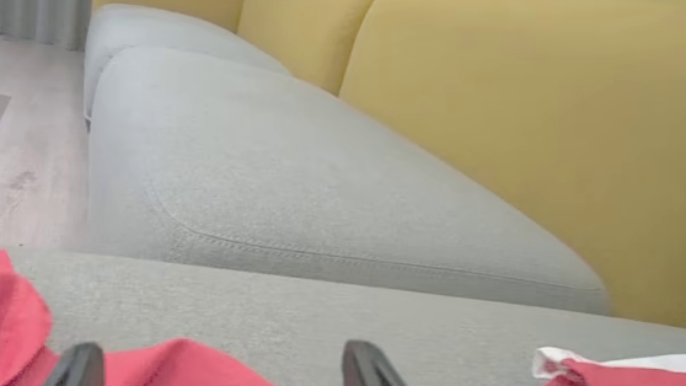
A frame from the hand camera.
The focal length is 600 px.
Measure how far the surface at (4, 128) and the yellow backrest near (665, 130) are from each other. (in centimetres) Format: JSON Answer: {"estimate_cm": 164.8}
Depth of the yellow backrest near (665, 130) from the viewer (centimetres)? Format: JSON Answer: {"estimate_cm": 82.2}
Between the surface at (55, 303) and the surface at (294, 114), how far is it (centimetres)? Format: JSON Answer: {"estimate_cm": 79.1}
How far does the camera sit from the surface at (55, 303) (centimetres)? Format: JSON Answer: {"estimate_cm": 26.7}
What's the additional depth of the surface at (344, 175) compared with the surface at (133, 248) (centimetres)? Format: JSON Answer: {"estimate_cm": 16.4}
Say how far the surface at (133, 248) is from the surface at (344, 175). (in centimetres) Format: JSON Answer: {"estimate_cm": 27.1}
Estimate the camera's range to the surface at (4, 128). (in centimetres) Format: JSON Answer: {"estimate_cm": 171.1}
